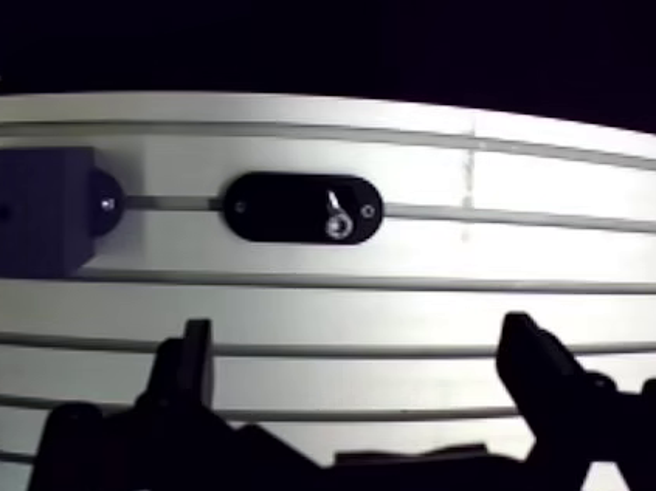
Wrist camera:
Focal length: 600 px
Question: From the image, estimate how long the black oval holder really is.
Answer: About 107 millimeters

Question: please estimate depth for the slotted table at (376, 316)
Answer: About 406 millimeters

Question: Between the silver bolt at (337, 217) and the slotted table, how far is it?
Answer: About 78 millimeters

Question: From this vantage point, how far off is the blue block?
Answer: About 319 millimeters

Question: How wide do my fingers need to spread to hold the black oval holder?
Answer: About 44 millimeters

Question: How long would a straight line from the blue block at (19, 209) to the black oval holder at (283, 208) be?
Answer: About 164 millimeters

